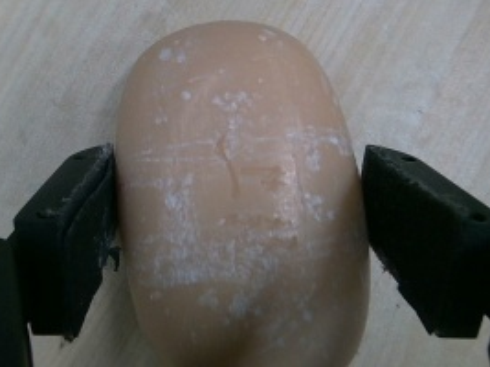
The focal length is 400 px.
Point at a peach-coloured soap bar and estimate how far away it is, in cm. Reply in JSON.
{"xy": [243, 226], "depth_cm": 7.3}
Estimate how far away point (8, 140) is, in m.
0.113
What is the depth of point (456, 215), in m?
0.065
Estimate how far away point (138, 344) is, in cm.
10.7
